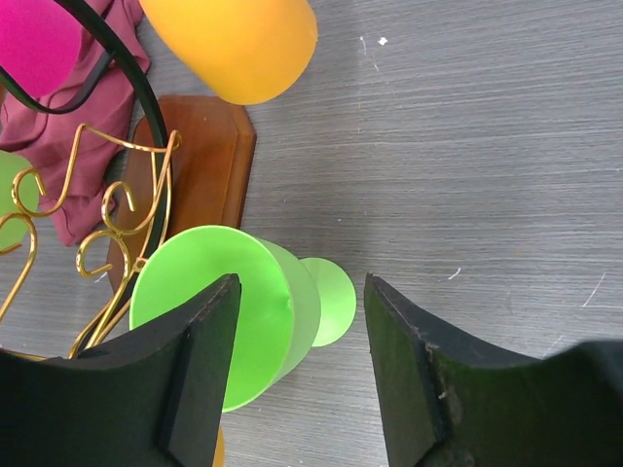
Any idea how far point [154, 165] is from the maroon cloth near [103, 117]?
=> 10.7 centimetres
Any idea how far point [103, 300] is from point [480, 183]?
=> 37.3 centimetres
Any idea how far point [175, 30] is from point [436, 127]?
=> 21.1 centimetres
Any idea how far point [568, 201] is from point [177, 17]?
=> 28.2 centimetres
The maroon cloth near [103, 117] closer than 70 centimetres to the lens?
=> yes
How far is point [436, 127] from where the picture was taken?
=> 31.1 centimetres
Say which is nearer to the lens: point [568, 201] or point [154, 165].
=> point [568, 201]
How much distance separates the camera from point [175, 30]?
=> 19.0 centimetres
